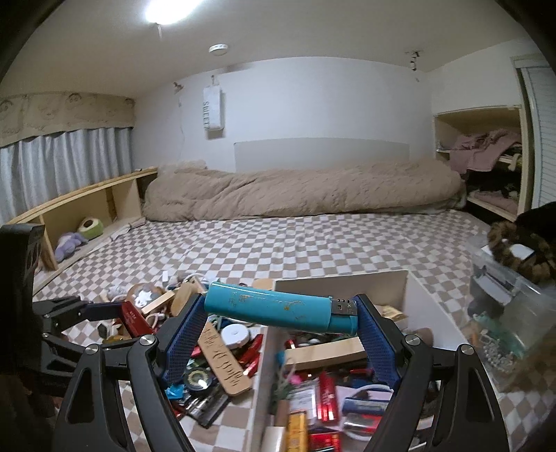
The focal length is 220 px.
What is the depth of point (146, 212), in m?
1.11
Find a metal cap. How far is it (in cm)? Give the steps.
Position in the image: (278, 308)
Opposite edges: (279, 327), (283, 292)
Span in pixels = √((283 − 279)² + (327 − 292)²) = 35 px
Real span ≈ 1.7 cm
Depth = focal length × real span ÷ span in pixels = 220 × 1.7 ÷ 35 = 10.7 cm
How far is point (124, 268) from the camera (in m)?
0.65
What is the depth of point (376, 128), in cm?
113.9
